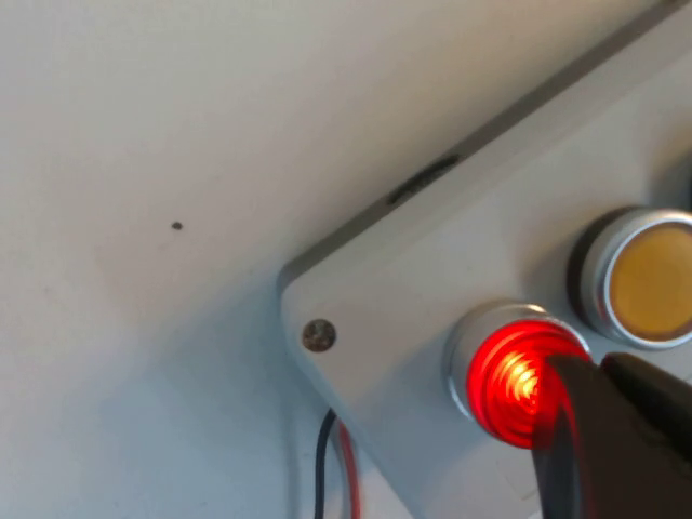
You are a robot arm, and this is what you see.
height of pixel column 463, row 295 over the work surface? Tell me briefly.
Pixel column 463, row 295 is 6.8 cm above the work surface.
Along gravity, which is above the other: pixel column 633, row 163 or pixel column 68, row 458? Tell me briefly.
Of pixel column 633, row 163 and pixel column 68, row 458, pixel column 633, row 163 is higher.
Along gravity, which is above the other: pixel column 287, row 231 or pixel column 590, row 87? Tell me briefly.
Of pixel column 287, row 231 and pixel column 590, row 87, pixel column 590, row 87 is higher.
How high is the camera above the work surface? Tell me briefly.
The lens's height over the work surface is 19.8 cm.
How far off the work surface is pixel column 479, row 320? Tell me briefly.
Pixel column 479, row 320 is 7.4 cm above the work surface.
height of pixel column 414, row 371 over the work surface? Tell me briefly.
Measured up from the work surface, pixel column 414, row 371 is at 6.8 cm.
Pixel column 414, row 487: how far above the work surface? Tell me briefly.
Relative to the work surface, the height of pixel column 414, row 487 is 6.8 cm.
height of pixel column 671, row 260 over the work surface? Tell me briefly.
Measured up from the work surface, pixel column 671, row 260 is at 8.0 cm.
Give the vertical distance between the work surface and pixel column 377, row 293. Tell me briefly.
Relative to the work surface, the height of pixel column 377, row 293 is 6.9 cm.
